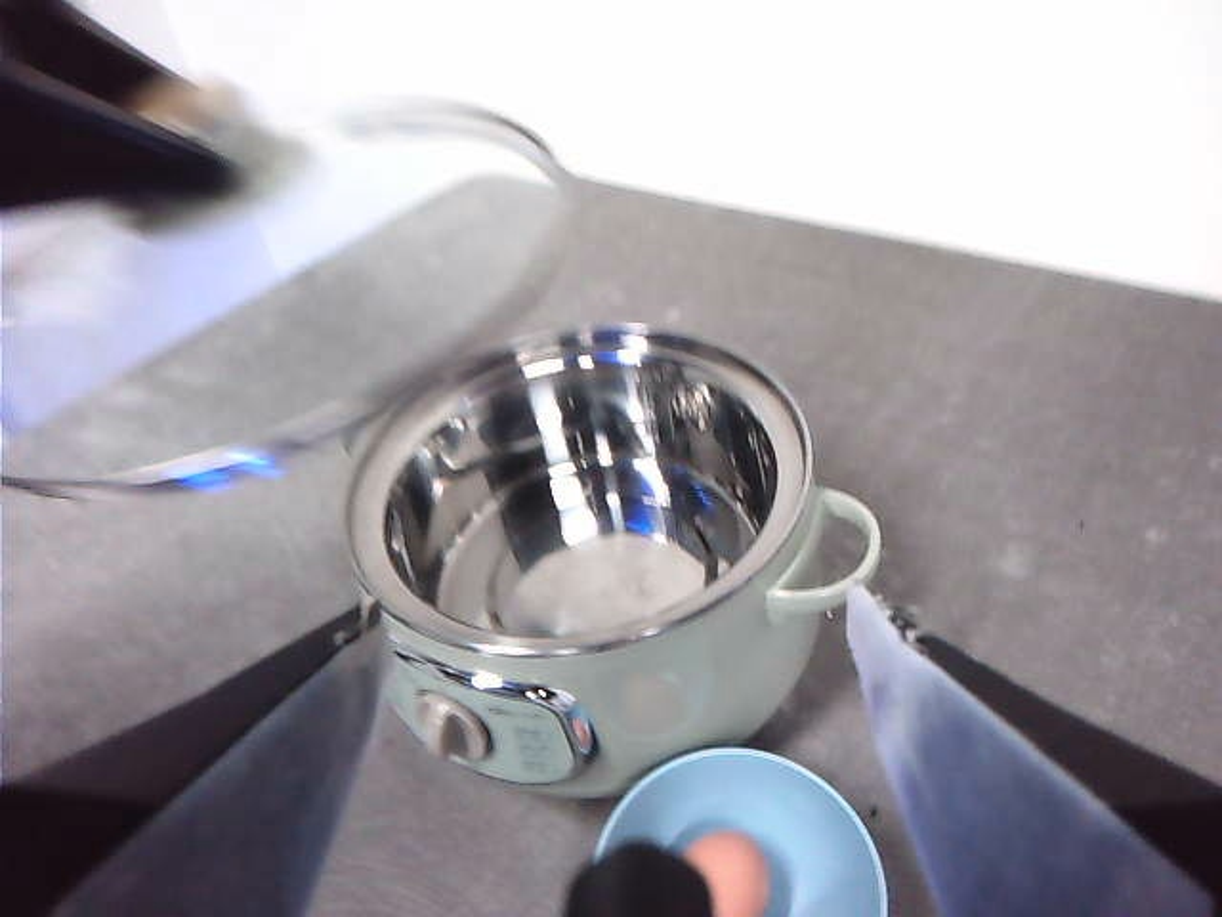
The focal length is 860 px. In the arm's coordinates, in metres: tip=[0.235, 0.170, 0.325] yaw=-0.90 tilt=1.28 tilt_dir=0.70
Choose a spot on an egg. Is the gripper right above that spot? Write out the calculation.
Egg: at (728, 870)
Going straight down, the gripper lands: below the image
Offset right in the image ≈ 0.024 m
Offset up in the image ≈ 0.097 m
Image right, in the arm's axes = (cos(yaw), sin(yaw)) = (cos(-0.90), sin(-0.90)) = (0.622, -0.783)
Image up, in the arm's axes = (-sin(yaw), cos(yaw)) = (0.783, 0.622)
Move = offset right × image right + offset up × image up = 0.024 × (0.622, -0.783) + 0.097 × (0.783, 0.622) = (0.091, 0.042) m
New position = tip + move = (0.235, 0.170) + (0.091, 0.042) = (0.326, 0.212) m
Distance to move = √(0.091² + 0.042²) = 0.100 m
Lined up (within 0.02 m)? 0.100 ≥ 0.02, so no
